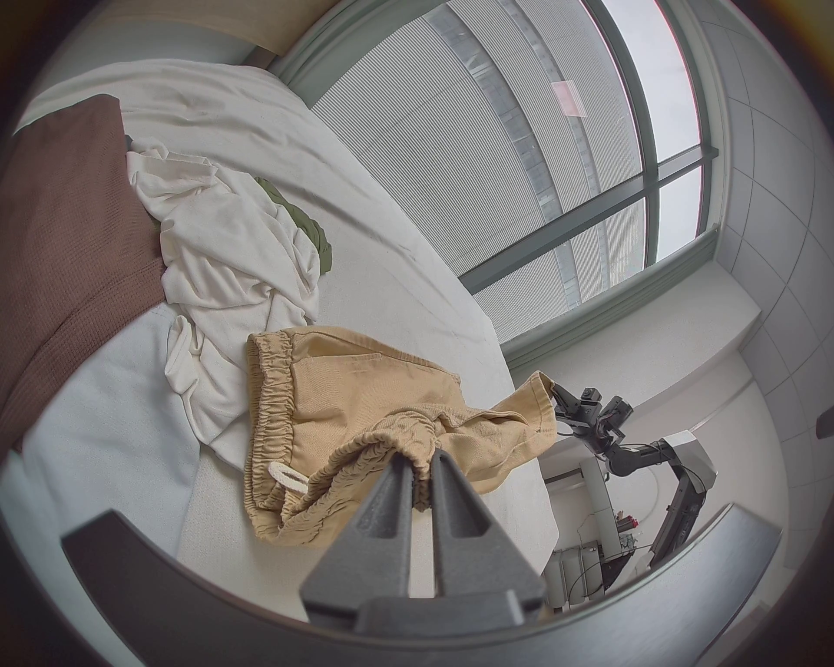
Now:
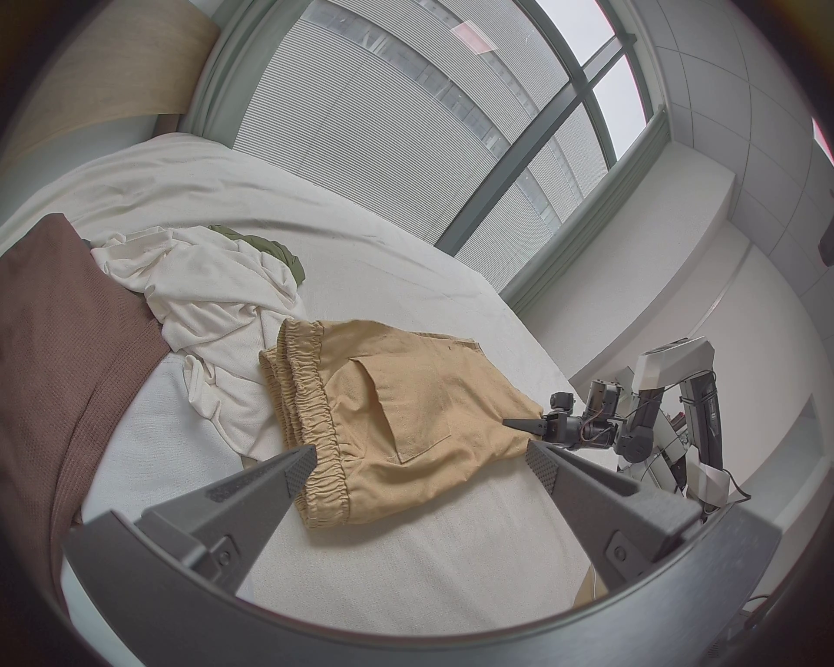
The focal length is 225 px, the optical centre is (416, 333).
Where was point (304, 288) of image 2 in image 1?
[324, 281]
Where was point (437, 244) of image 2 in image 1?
[461, 277]
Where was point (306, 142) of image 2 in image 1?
[379, 134]
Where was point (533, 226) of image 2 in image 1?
[554, 295]
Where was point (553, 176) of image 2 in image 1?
[589, 255]
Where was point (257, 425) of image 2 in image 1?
[228, 418]
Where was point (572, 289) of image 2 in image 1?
[568, 366]
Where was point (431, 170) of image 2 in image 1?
[482, 208]
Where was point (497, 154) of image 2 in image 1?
[546, 214]
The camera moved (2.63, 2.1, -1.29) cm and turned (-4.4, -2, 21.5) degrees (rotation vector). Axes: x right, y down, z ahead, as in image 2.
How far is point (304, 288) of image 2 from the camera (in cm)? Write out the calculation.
Same point in image 1: (324, 281)
Lens distortion: too large to triangulate
Depth by eye ≈ 32.1 cm
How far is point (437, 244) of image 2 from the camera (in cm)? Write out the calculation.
Same point in image 1: (461, 277)
Lens distortion: small
Corrected for the turn = (461, 277) rotated by (4.4, 2, -21.5) degrees = (443, 244)
Disparity in x = 443 - 437 = 6 px, too small to triangulate
Depth by eye ≈ 149.3 cm
